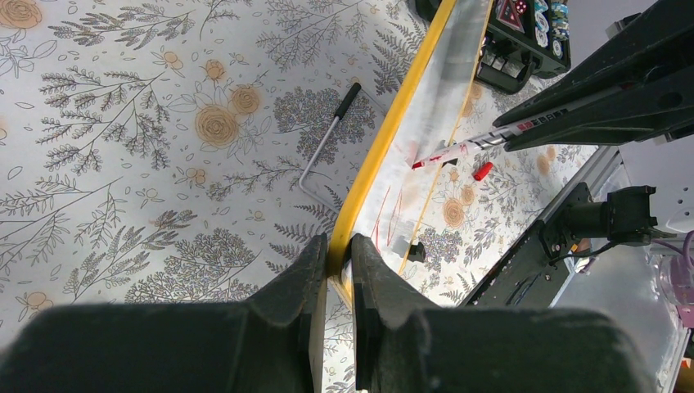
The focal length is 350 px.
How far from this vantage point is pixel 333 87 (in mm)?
408

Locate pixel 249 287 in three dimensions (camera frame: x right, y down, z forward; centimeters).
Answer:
(-9.4, 8.3, 33.1)

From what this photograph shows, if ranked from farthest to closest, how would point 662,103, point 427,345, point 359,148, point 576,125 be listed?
point 359,148, point 576,125, point 662,103, point 427,345

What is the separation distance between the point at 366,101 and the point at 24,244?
34.8 cm

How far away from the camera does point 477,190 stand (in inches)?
20.66

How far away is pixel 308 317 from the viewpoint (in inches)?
2.72

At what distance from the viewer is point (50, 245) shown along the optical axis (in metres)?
0.258

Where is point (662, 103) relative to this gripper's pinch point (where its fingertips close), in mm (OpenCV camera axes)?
(150, -64, 15)

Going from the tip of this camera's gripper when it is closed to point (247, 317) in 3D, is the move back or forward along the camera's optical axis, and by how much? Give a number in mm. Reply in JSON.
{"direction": "back", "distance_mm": 111}

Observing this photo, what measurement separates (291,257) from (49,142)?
219 mm

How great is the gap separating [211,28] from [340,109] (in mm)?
154

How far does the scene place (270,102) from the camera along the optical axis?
365mm

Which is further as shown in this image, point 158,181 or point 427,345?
point 158,181

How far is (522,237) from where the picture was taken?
1.882 feet

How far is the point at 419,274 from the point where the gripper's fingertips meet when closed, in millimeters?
319

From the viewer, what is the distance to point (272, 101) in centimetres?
36.5

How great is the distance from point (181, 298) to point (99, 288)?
0.197ft

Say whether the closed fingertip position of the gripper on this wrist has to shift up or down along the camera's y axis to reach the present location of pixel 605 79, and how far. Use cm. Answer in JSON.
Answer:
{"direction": "up", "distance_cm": 8.1}

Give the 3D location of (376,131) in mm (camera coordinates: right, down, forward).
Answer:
(34, -85, 435)

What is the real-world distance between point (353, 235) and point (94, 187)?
9.73 inches

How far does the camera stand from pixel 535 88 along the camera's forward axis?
2.124 ft

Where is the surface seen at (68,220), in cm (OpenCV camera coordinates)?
(-21.4, 1.6, 26.5)

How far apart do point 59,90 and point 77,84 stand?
0.042 ft

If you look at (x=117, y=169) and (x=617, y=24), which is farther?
(x=117, y=169)

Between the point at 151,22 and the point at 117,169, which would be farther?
the point at 151,22

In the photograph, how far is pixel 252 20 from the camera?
1.195ft

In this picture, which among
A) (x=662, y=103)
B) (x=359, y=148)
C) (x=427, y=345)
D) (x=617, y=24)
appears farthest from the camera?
(x=359, y=148)
